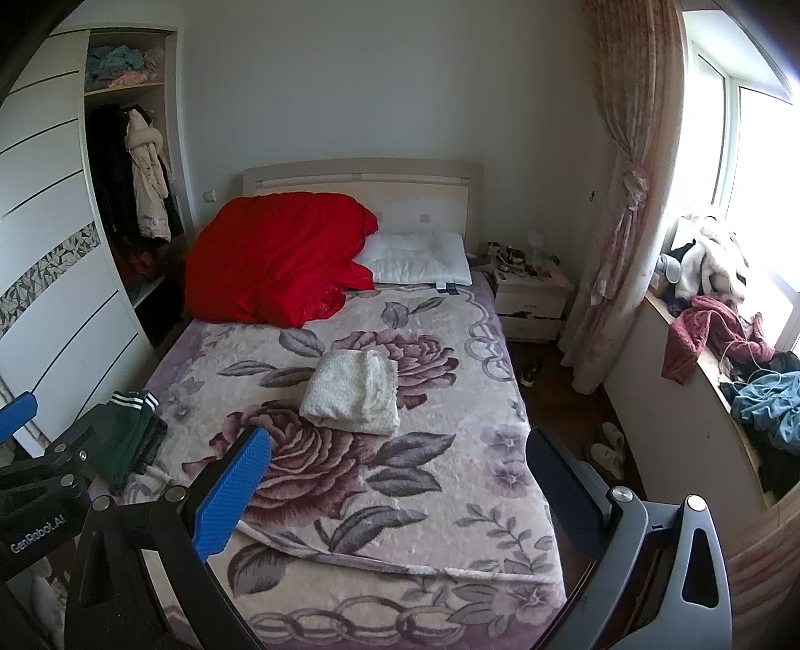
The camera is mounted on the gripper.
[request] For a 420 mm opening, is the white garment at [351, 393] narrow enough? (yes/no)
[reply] yes
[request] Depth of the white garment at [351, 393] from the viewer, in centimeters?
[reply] 86.5 cm
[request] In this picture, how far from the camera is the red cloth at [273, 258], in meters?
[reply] 1.279 m
